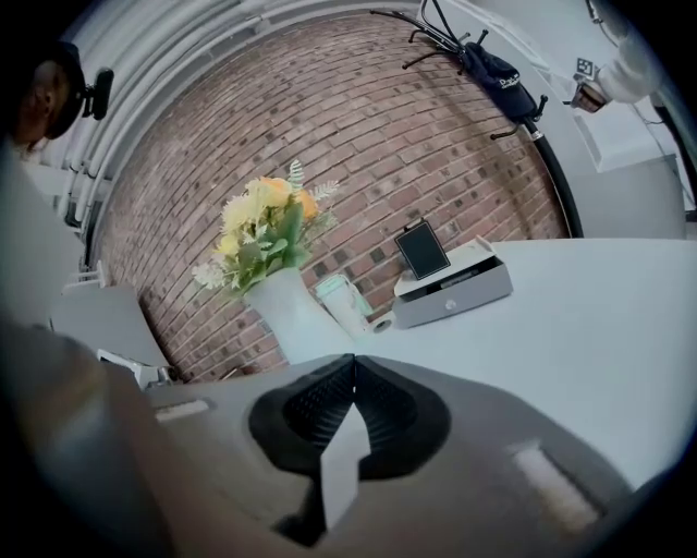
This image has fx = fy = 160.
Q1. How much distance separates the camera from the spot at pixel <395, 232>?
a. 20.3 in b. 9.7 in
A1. a

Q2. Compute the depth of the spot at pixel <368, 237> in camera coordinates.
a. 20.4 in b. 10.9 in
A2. a

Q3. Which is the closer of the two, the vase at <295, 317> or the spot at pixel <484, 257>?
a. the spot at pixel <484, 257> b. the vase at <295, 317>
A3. b

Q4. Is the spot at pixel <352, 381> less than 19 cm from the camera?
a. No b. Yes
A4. b

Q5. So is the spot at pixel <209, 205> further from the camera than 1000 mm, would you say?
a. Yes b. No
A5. b

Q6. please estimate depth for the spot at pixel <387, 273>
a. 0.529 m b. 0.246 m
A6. a

